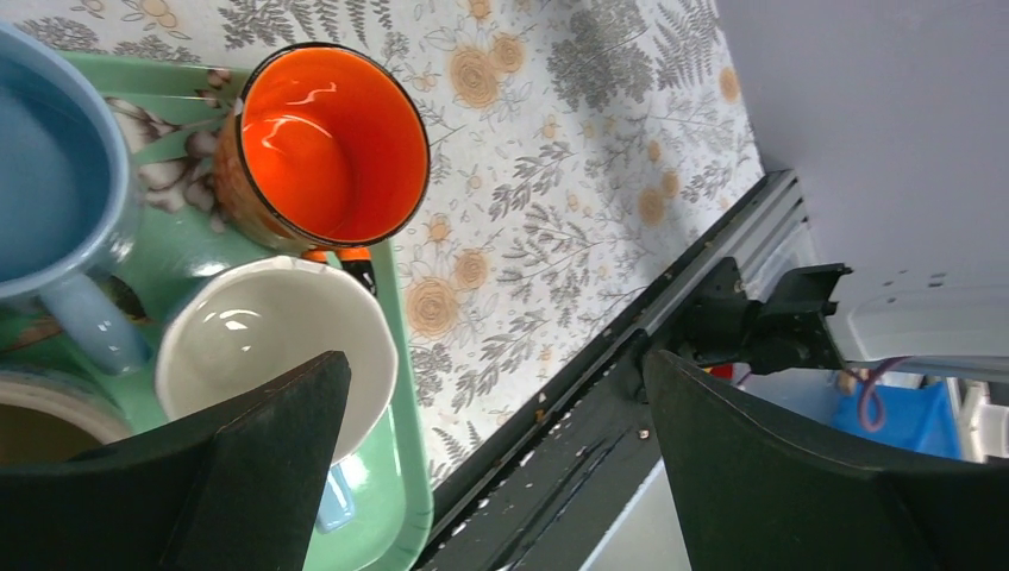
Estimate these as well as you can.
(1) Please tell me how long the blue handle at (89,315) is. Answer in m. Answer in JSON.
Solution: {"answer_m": 0.039}
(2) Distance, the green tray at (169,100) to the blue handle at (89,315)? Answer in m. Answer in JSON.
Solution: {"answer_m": 0.134}
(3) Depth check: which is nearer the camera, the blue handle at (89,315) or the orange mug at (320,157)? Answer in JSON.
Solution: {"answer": "blue handle"}
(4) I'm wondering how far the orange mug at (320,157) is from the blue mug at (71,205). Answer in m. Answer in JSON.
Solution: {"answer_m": 0.118}
